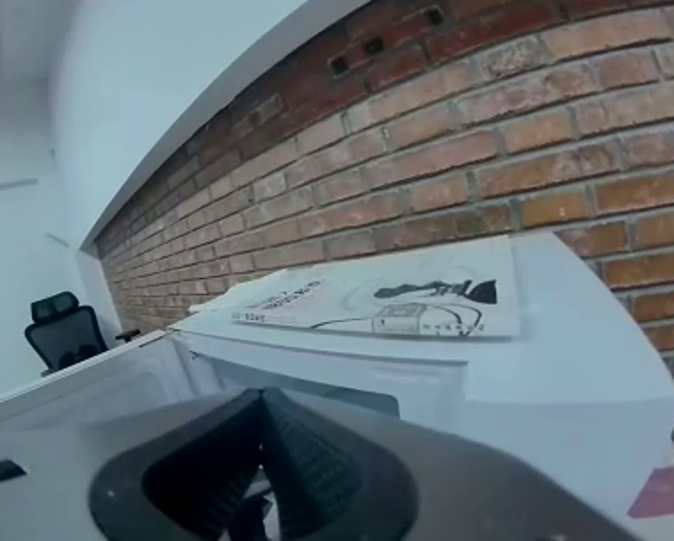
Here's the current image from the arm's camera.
deeper of the spot at (152,161) and the microwave near (482,387): spot at (152,161)
the spot at (265,57) range from camera (millimeters): 425
the spot at (203,298) or the spot at (233,305) farther away: spot at (203,298)
the spot at (141,257) depth (from camera) (millimeters): 1131
3D distance between the spot at (497,177) and the microwave near (482,387) (millimeters): 402
camera-to-spot at (38,200) distance (millimeters): 1283
